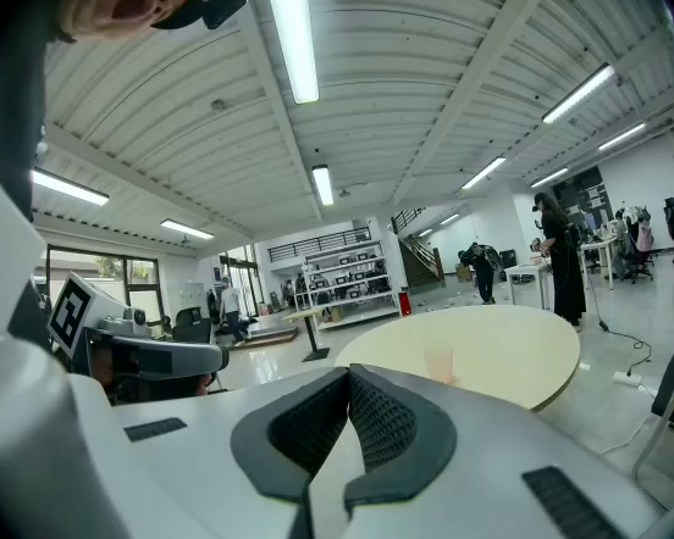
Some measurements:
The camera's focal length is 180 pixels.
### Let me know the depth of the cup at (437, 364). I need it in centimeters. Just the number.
41.2

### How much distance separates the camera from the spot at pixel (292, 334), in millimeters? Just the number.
4238

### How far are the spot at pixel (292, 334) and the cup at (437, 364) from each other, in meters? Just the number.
4.261

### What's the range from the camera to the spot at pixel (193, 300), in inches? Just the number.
158.4

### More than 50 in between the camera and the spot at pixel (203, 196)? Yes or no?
Yes.

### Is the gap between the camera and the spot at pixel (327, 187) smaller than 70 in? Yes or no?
No.

